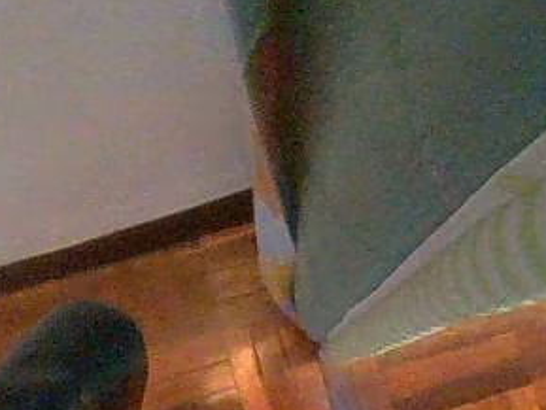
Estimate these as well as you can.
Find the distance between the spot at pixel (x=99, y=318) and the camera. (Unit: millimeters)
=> 95 mm
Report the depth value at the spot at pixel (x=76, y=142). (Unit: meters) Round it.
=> 0.40 m
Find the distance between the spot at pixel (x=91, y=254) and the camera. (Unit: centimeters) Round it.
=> 66 cm
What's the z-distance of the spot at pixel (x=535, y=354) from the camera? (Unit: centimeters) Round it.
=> 65 cm
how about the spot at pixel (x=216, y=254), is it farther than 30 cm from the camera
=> yes
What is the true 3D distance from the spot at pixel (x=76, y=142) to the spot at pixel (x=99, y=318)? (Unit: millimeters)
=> 315 mm
